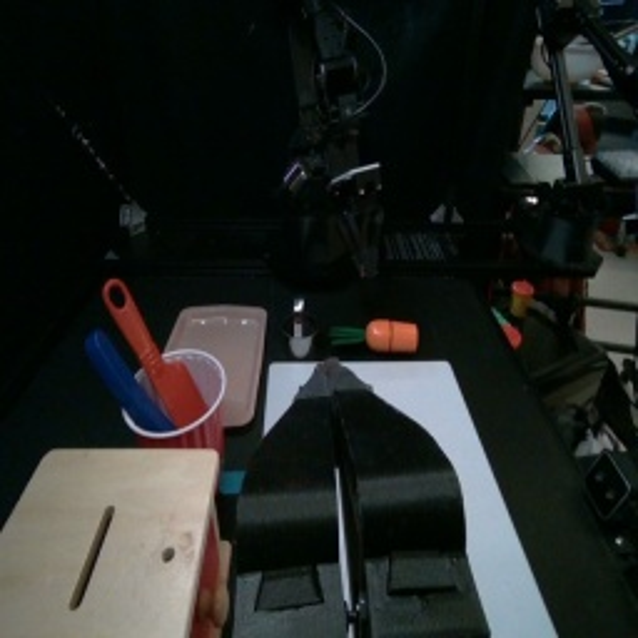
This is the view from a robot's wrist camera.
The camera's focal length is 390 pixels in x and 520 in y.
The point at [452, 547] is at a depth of 7.0 cm.
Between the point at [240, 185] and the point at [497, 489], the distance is 66.3 cm.
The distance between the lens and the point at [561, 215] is 65.7 cm.
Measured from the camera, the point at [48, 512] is 28.5 cm away.
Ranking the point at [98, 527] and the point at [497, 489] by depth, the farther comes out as the point at [497, 489].
